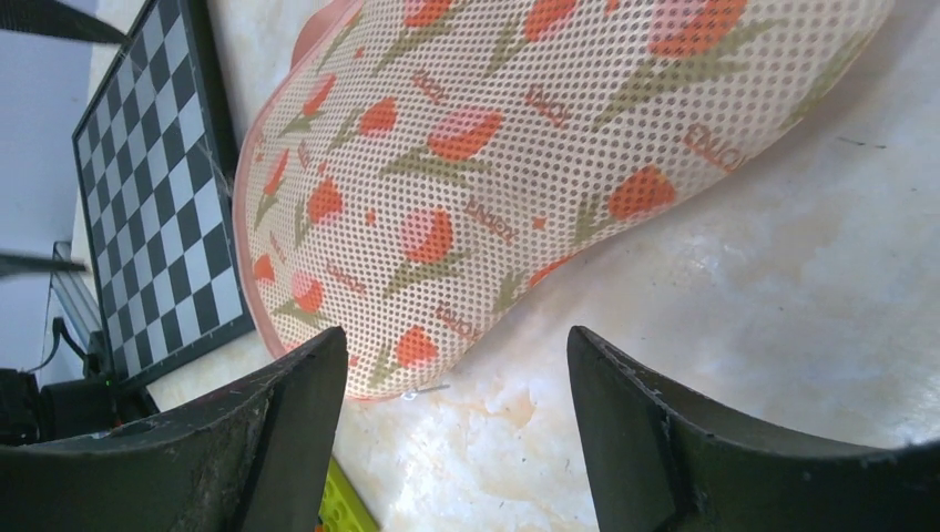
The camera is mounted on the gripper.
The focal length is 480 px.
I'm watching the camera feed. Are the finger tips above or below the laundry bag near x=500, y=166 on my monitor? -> Below
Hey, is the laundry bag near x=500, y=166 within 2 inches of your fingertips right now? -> Nope
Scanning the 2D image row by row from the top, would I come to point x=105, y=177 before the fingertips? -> Yep
